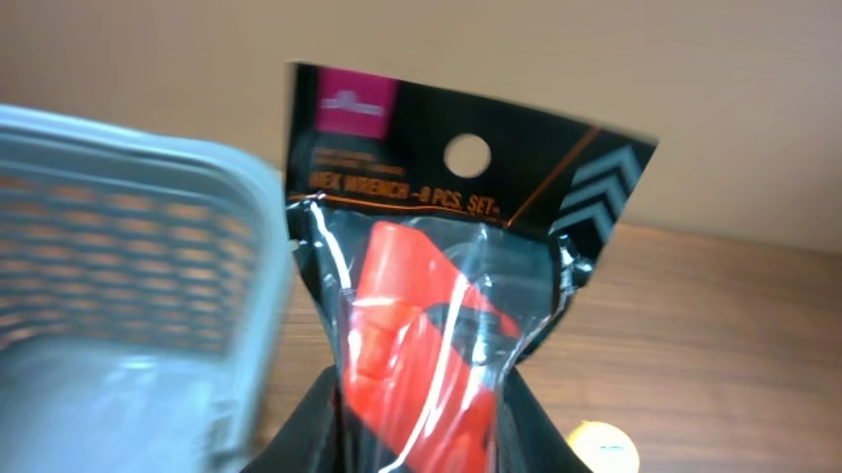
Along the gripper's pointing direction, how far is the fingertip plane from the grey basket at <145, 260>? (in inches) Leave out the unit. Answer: 7.7
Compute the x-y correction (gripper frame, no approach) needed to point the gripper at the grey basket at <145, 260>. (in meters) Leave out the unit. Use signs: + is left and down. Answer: [+0.199, +0.077]
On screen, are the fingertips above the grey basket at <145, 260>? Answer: no
